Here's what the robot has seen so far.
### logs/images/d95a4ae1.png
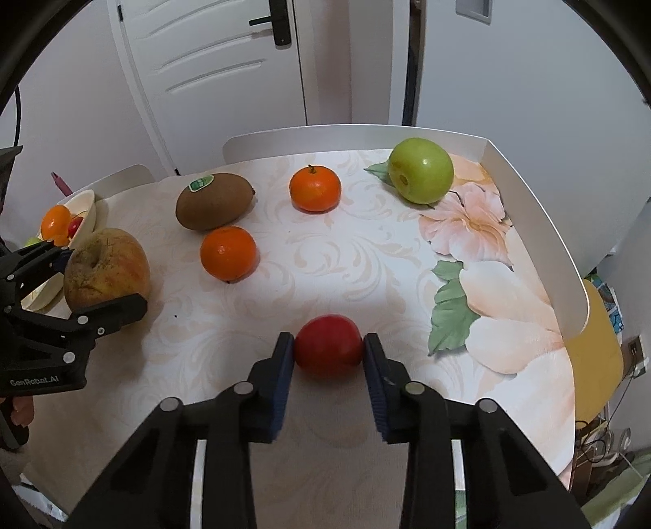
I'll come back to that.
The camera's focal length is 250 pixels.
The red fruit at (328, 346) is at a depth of 10.7 centimeters.
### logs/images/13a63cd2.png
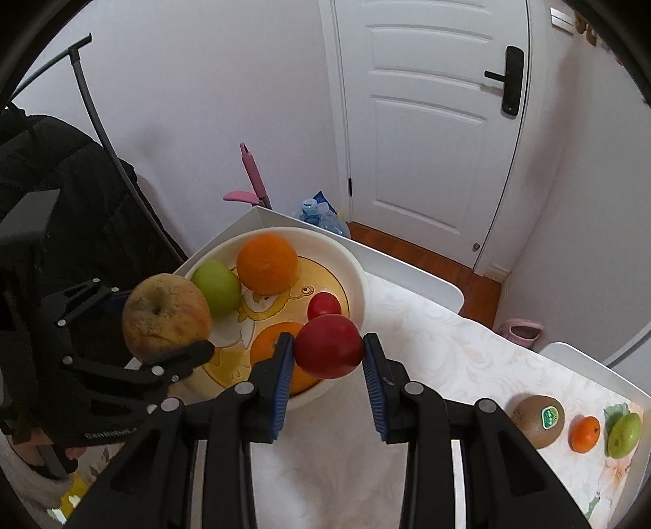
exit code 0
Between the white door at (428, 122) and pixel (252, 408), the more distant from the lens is the white door at (428, 122).
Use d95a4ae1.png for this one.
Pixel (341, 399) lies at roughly 11.4 centimeters from the camera.
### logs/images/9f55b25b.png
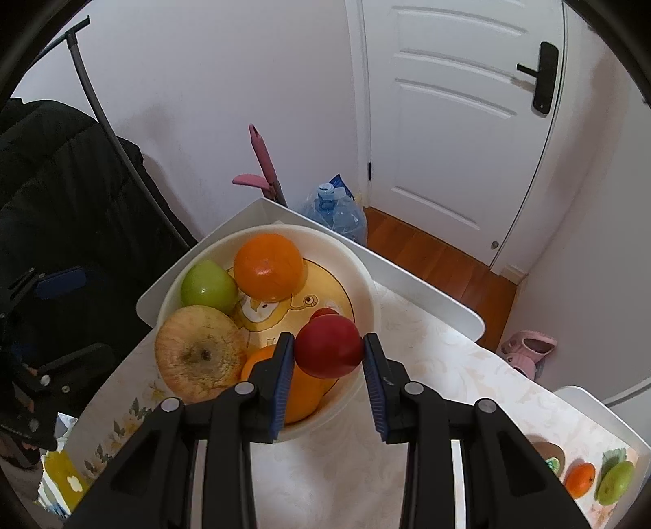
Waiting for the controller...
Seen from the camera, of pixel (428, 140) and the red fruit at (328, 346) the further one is pixel (428, 140).
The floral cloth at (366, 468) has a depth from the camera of 14.3 centimeters.
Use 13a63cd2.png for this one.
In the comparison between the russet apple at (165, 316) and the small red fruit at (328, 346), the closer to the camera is the small red fruit.
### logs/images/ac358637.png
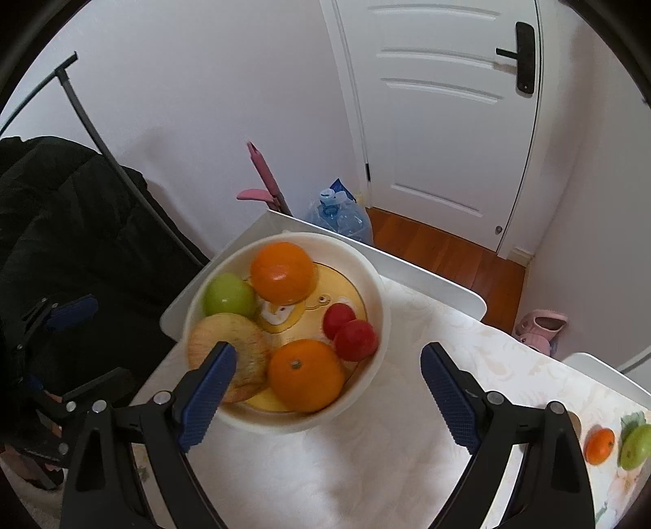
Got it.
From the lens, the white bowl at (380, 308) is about 20.0 centimeters away.
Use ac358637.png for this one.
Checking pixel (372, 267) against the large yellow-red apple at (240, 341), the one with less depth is the large yellow-red apple at (240, 341).
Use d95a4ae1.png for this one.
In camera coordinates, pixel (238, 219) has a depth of 18.7 centimeters.
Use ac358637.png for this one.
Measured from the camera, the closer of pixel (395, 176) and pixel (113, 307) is pixel (113, 307).
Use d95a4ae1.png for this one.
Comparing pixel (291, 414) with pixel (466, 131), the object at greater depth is pixel (466, 131).
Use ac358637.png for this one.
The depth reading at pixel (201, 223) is 68.4 centimeters.
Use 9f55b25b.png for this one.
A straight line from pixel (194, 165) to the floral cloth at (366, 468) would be 74.3 centimeters long.
